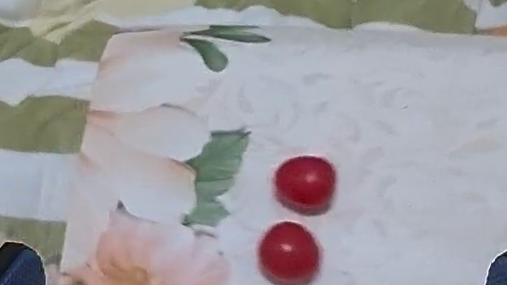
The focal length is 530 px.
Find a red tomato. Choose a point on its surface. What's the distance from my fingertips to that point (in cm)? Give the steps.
Where the fingertips would meet: pixel (267, 237), depth ≈ 13.1 cm
Red tomato: pixel (288, 253), depth ≈ 26.0 cm
Ahead = object depth − fingertip depth = 26.0 − 13.1 = 12.9 cm
Right of the fingertips ≈ 1.0 cm
Down from the fingertips ≈ 4.3 cm
Distance = √(ahead² + right² + down²) = √(12.9² + 1.0² + 4.3²) = 13.6 cm
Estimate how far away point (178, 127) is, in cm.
32.8
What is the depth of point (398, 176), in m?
0.31
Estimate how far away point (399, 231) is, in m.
0.29
